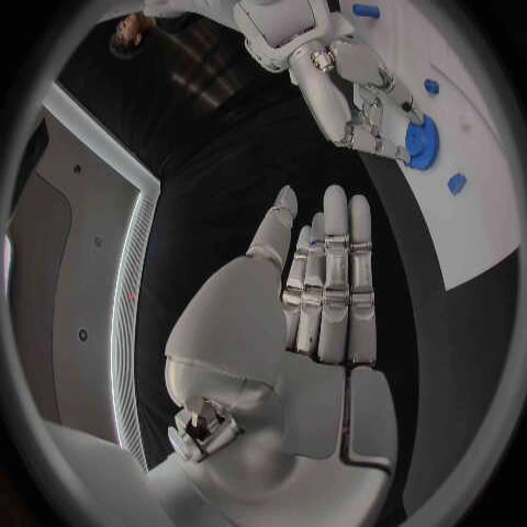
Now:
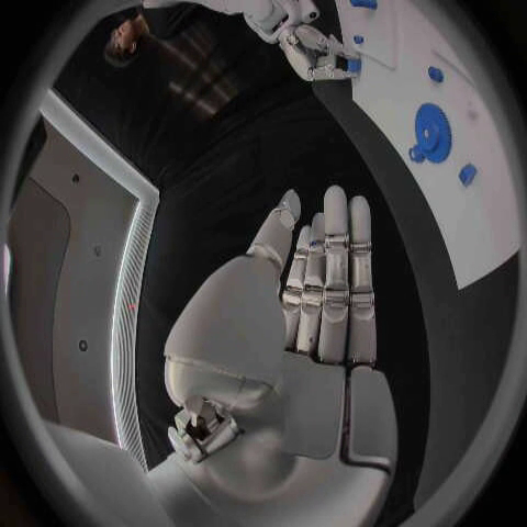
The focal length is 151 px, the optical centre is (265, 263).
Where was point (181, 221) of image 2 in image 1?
[182, 212]
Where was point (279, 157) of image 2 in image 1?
[280, 153]
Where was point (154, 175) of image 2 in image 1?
[155, 165]
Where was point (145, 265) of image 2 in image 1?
[145, 255]
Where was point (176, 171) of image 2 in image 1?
[177, 163]
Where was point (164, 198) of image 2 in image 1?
[164, 189]
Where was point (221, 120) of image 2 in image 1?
[223, 113]
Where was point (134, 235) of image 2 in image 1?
[135, 225]
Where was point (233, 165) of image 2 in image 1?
[234, 159]
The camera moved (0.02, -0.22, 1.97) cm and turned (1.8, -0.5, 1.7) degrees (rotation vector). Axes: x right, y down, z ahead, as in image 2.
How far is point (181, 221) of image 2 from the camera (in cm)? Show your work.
In image 1: (182, 212)
Lens distortion: too large to triangulate
Estimated depth: about 108.3 cm
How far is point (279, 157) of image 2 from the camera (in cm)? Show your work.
In image 1: (280, 153)
Lens distortion: too large to triangulate
Estimated depth: about 85.7 cm
